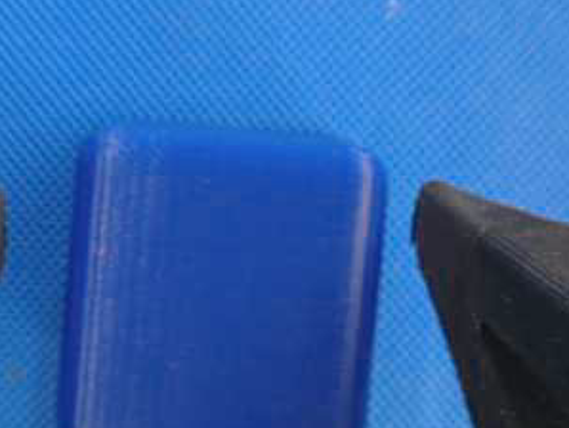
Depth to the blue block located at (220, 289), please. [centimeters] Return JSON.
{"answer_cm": 13.6}

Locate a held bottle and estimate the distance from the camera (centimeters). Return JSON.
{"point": null, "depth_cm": null}

